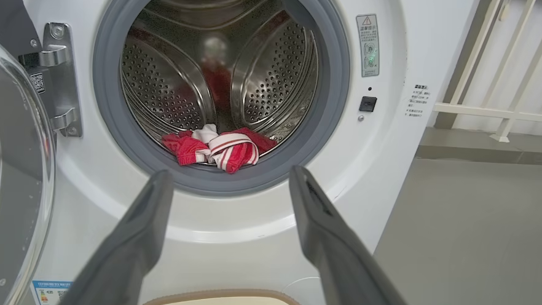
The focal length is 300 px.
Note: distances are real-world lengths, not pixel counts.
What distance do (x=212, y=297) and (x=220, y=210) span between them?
13.1 cm

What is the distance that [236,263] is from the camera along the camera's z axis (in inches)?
19.12

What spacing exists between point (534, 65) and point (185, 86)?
1313 mm

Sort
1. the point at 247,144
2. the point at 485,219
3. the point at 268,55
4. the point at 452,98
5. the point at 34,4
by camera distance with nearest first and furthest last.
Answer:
the point at 34,4, the point at 247,144, the point at 268,55, the point at 485,219, the point at 452,98

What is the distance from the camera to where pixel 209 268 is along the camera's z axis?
0.477m

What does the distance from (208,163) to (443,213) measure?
0.864 meters

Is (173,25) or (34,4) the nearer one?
(34,4)

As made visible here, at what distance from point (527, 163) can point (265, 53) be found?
4.564 ft

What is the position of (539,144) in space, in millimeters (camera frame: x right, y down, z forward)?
(1170, -35, 1394)

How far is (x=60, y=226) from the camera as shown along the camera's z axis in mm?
378

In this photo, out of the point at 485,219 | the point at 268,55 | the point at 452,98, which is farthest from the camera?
the point at 452,98

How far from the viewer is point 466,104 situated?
129.9 centimetres

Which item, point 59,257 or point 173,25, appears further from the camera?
point 173,25

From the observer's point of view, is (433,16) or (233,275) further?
(233,275)

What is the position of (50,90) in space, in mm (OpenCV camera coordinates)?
(-221, -61, 274)

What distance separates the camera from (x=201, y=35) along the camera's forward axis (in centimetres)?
58.0

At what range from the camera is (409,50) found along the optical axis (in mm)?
372

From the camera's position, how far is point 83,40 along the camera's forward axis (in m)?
0.290

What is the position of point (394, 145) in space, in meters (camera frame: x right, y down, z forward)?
(0.171, -0.011, 0.439)

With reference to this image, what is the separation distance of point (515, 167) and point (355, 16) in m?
1.451

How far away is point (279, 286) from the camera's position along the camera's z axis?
0.532 m

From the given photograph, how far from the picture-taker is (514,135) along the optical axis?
4.708 feet

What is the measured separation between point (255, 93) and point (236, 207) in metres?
0.303
